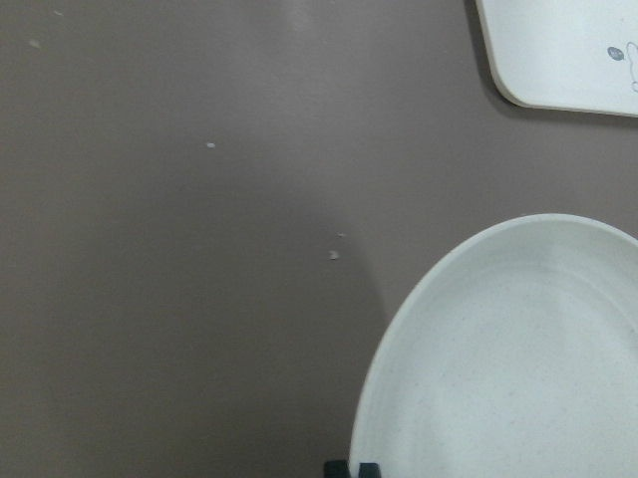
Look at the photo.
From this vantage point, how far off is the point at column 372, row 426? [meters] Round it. It's about 0.18 meters away.
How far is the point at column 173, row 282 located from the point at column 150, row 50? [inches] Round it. Just about 6 inches.
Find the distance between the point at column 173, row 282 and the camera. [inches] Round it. Roughly 10 inches.
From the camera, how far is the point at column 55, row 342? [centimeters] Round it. It's roughly 23 centimeters from the lens.
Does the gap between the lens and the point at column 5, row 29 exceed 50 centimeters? Nope
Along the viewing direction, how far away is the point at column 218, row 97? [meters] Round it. The camera is 0.29 meters from the point at column 218, row 97.
